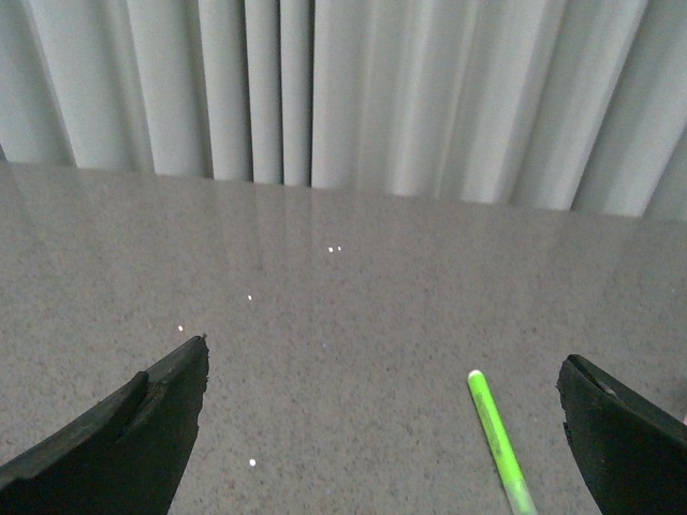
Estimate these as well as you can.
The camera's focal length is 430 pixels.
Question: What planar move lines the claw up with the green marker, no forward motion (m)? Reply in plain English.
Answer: The offset is 0.109m to the right and 0.208m down.

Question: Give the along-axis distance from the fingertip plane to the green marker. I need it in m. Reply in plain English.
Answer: Still 0.126m.

